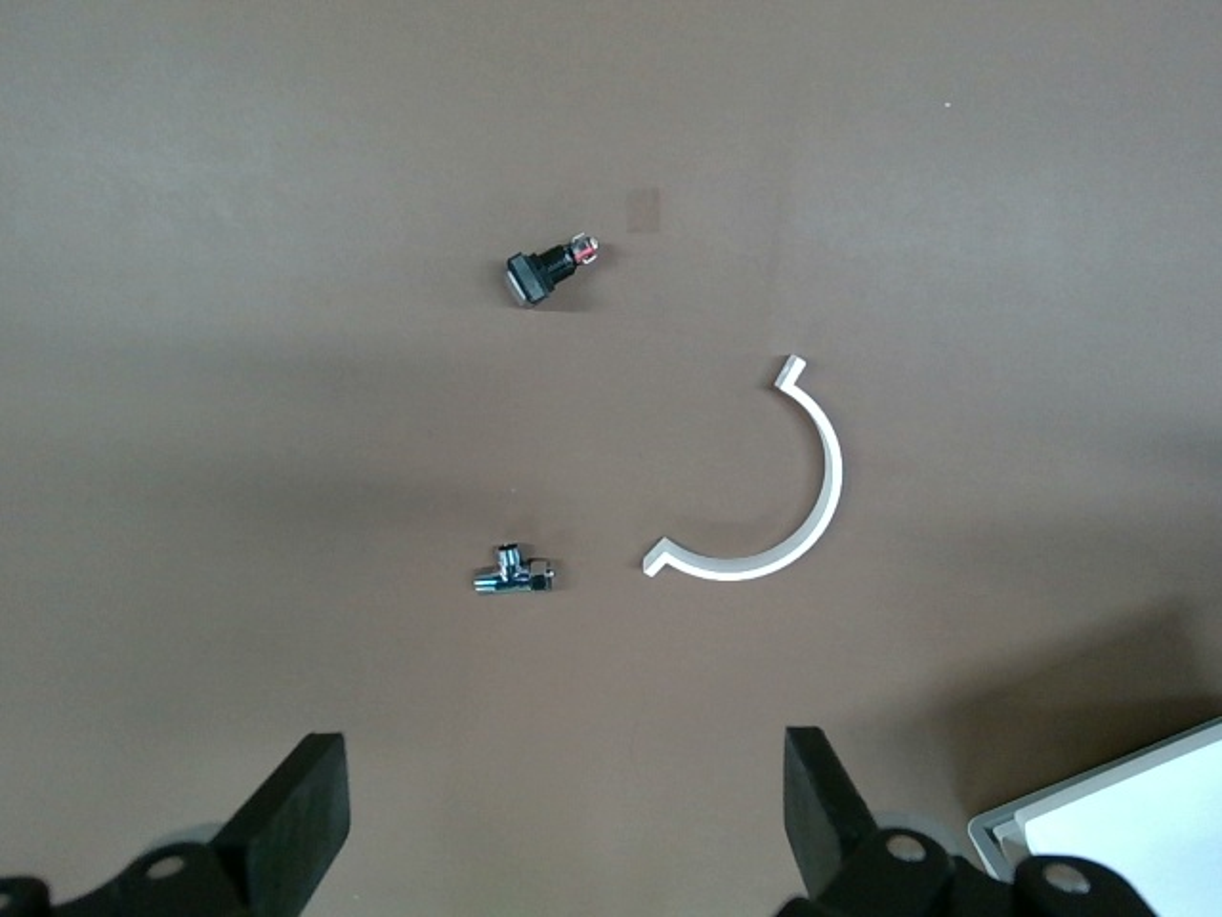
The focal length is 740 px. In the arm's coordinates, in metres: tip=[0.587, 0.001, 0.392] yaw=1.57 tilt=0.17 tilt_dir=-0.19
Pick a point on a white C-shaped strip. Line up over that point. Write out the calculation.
White C-shaped strip: at (663, 554)
Going straight down, the gripper lands at: (620, 415)
Gap right in the image ~ 0.032 m
Gap up in the image ~ -0.103 m
Image right, in the arm's axes = (cos(yaw), sin(yaw)) = (cos(1.57), sin(1.57)) = (0.001, 1.000)
Image up, in the arm's axes = (-sin(yaw), cos(yaw)) = (-1.000, 0.001)
Move = gap right * image right + gap up * image up = 0.032 * (0.001, 1.000) + (-0.103) * (-1.000, 0.001) = (0.103, 0.032) m
Goal = tip + move = (0.587, 0.001) + (0.103, 0.032) = (0.690, 0.033) m
Length of the move = sqrt(0.103**2 + 0.032**2) = 0.108 m
Lined up before moving (within 0.02 m)? 0.108 >= 0.02, so no
